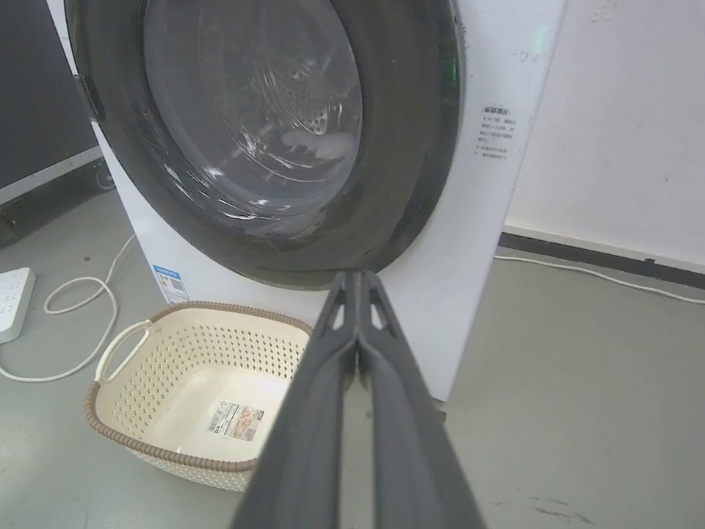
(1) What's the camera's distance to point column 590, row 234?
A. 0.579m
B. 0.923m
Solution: B
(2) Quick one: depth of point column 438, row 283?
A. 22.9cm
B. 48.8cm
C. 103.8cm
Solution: B
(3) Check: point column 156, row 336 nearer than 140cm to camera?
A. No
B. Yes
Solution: B
